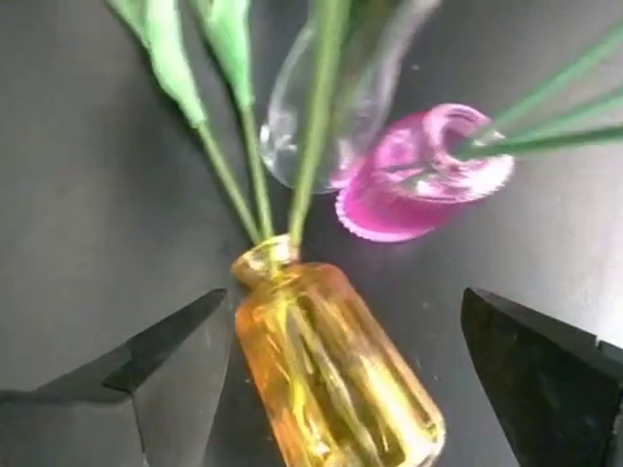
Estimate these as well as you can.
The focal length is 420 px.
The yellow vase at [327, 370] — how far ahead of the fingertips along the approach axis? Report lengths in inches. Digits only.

1.2

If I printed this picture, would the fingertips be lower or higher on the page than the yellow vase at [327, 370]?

higher

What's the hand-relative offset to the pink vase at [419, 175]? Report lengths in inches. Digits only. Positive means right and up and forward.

1.3, 0.7, 2.9

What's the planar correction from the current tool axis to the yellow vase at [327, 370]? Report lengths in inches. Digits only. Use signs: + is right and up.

-0.2, -1.8

